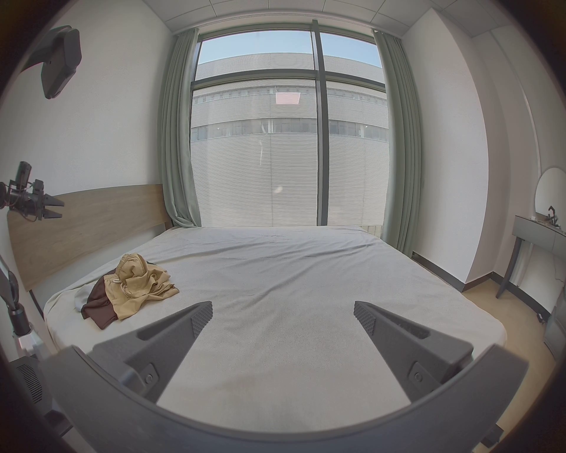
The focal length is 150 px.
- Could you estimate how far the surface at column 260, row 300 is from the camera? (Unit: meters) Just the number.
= 0.50
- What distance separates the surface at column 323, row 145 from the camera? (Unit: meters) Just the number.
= 1.32
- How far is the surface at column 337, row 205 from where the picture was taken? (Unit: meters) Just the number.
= 1.49
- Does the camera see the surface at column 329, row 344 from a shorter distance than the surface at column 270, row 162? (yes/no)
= Yes
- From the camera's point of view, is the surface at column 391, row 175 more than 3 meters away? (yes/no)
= No
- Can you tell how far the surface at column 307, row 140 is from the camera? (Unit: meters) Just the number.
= 1.44
